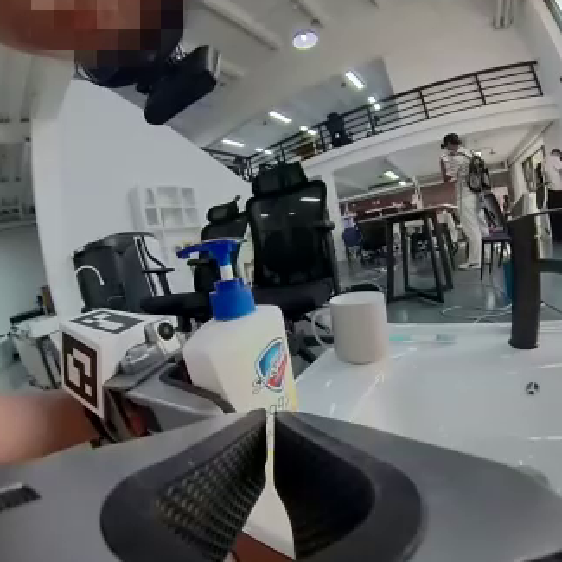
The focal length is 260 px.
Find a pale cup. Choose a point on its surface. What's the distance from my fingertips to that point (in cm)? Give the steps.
Where the fingertips would meet: pixel (256, 404), depth: about 10.7 cm
Pale cup: pixel (360, 327), depth: about 36.1 cm
Forward = object depth - fingertip depth = 36.1 - 10.7 = 25.4 cm
Right of the fingertips: about 13.3 cm
Down from the fingertips: about 1.3 cm
Total distance = sqrt(forward^2 + right^2 + down^2) = sqrt(25.4^2 + 13.3^2 + 1.3^2) = 28.7 cm
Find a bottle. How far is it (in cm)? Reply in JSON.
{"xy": [239, 344], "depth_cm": 16.0}
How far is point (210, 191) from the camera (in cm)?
436.1
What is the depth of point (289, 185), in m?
1.51
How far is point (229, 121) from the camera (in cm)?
721.4
